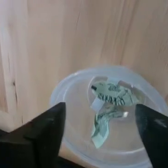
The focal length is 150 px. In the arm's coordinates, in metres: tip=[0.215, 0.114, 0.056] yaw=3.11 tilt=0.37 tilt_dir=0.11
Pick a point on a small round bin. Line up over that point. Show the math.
Small round bin: pixel (109, 114)
Spot straight below the gripper: (113, 93)
Gap right in the image ≈ -0.004 m
Gap up in the image ≈ -0.027 m
Image right, in the arm's axes = (cos(yaw), sin(yaw)) = (cos(3.11), sin(3.11)) = (-1.000, 0.032)
Image up, in the arm's axes = (-sin(yaw), cos(yaw)) = (-0.032, -1.000)
Move = gap right * image right + gap up * image up = -0.004 * (-1.000, 0.032) + (-0.027) * (-0.032, -1.000) = (0.005, 0.027) m
Goal = tip + move = (0.215, 0.114) + (0.005, 0.027) = (0.220, 0.141) m
Length of the move = sqrt(0.005^2 + 0.027^2) = 0.027 m
Lined up before moving (within 0.02 m)? 0.027 >= 0.02, so no
